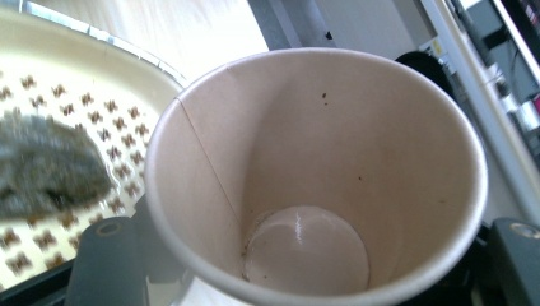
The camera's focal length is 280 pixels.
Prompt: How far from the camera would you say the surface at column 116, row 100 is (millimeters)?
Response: 162 mm

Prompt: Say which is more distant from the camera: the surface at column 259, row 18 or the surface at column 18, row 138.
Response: the surface at column 259, row 18

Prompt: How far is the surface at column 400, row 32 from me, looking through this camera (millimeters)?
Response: 1313 mm

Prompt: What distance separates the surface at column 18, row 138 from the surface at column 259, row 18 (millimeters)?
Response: 1633 mm

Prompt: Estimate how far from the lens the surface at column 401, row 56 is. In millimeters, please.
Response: 796 mm

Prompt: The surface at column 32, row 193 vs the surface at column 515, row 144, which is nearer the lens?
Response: the surface at column 32, row 193

